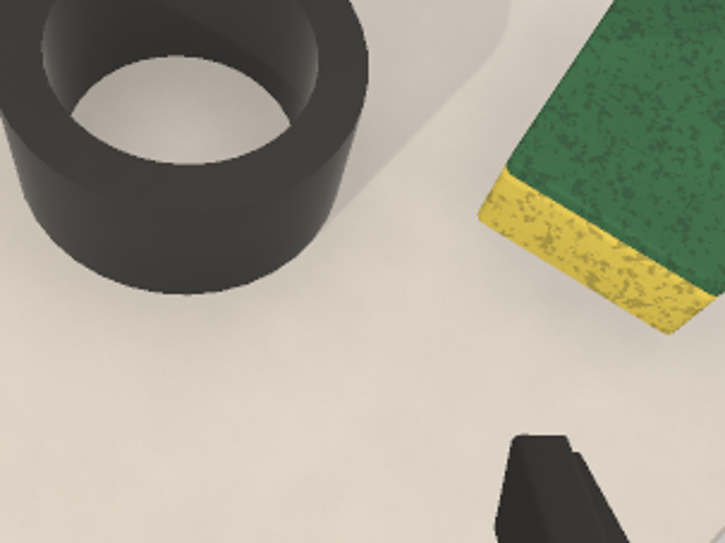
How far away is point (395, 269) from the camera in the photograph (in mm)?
292

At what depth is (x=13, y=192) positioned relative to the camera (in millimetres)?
279

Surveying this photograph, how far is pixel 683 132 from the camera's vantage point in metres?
0.29

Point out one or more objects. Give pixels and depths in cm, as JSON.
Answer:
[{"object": "sponge", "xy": [666, 139], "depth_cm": 29.0}]

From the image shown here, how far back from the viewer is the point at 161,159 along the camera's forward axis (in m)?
0.29

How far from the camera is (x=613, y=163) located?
0.925 feet
